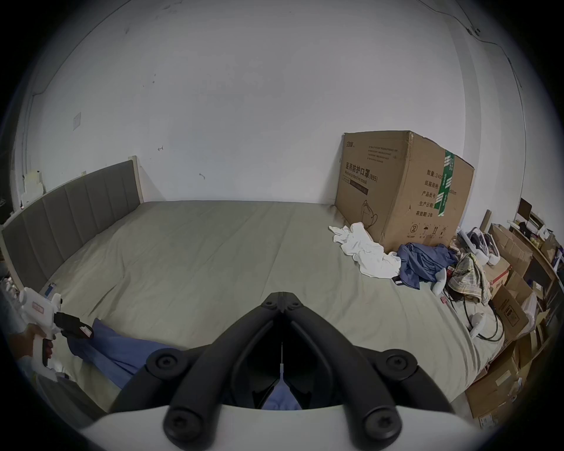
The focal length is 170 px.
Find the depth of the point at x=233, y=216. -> The camera sees the point at x=233, y=216 at a depth of 860 mm.
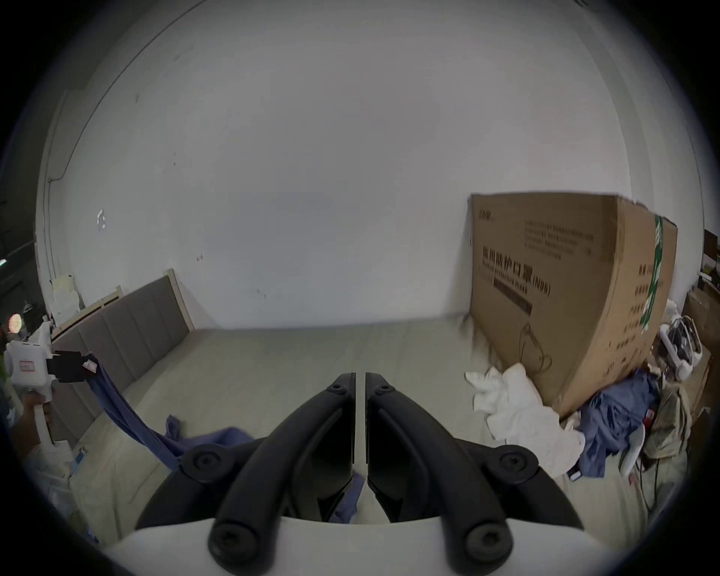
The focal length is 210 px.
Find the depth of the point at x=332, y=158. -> The camera sees the point at x=332, y=158 at a depth of 696 mm.
